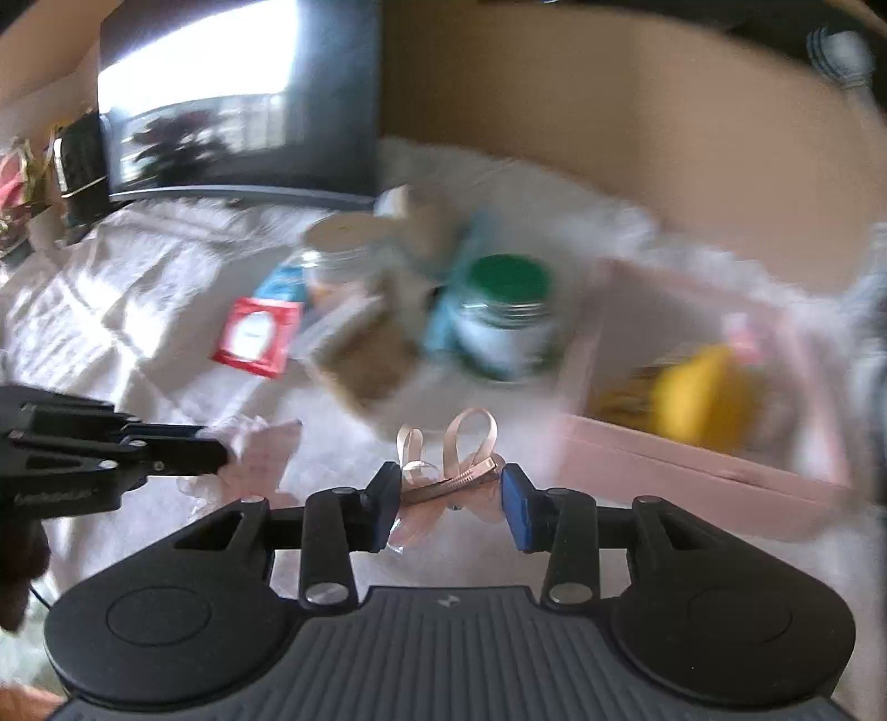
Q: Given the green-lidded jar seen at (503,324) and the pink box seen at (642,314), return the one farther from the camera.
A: the pink box
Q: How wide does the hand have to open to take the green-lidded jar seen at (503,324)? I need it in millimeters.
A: 67 mm
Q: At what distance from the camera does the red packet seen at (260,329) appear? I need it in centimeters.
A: 33.3 cm
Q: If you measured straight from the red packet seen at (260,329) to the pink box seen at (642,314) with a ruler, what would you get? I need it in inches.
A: 13.4 in
